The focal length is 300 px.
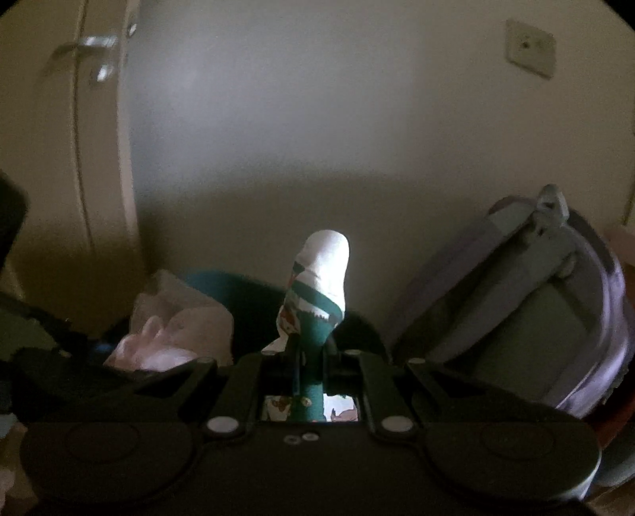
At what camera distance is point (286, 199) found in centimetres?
49.0

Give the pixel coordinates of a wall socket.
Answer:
[530, 48]

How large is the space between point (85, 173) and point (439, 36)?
2.219 ft

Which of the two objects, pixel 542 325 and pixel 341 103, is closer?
pixel 542 325

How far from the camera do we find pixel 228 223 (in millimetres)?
543

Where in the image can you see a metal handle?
[91,44]

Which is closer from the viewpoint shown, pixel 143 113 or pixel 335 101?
pixel 335 101

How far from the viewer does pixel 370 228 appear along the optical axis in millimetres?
475

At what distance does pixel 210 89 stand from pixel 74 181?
35.5 cm

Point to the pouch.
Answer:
(175, 330)

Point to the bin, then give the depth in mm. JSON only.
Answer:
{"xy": [238, 286], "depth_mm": 289}

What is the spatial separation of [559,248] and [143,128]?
27.41 inches

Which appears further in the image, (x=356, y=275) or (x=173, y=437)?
(x=356, y=275)

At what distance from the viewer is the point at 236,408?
6.1 centimetres

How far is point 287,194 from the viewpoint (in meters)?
0.48

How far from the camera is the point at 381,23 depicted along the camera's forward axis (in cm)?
31.0

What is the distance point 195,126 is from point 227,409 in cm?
53.7

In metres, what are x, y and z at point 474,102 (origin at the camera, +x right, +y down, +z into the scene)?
(0.231, -0.245, 0.333)

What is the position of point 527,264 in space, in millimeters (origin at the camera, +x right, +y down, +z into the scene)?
(198, -5, 225)

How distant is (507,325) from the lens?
23.1 centimetres

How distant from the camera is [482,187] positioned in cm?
38.9
